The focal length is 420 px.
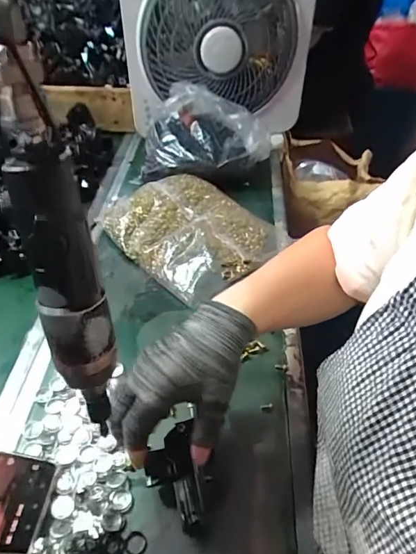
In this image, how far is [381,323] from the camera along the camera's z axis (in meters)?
0.27

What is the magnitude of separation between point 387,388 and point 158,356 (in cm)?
16.9

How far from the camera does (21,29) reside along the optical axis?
989mm

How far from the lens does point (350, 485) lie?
0.26m

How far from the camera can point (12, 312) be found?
51.5 centimetres

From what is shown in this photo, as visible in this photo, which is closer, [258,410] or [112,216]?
[258,410]

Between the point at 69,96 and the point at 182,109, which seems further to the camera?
the point at 69,96

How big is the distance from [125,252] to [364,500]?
0.46 meters

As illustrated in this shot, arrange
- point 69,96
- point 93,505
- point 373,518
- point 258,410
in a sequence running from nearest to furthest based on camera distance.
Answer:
point 373,518 < point 93,505 < point 258,410 < point 69,96

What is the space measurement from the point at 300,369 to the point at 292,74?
0.57m

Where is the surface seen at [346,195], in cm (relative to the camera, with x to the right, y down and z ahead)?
(26.4, -15.6, 79.9)

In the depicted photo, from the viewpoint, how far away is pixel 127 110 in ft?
2.93

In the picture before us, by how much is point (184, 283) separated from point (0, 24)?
39.3 cm

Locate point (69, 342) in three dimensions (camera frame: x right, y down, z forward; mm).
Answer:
(-80, 38, 241)

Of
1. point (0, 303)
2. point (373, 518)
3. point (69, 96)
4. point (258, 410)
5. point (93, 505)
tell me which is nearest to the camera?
point (373, 518)

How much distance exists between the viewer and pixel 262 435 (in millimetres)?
419

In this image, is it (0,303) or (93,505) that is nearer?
(93,505)

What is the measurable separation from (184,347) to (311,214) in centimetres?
56.6

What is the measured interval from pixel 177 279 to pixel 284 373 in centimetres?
18.9

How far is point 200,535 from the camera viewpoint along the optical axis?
1.145ft

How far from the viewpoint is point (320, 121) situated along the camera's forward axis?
137.1cm

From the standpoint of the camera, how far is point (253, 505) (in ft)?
1.20

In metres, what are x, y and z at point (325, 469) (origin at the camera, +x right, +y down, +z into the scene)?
(0.094, 0.155, 0.334)
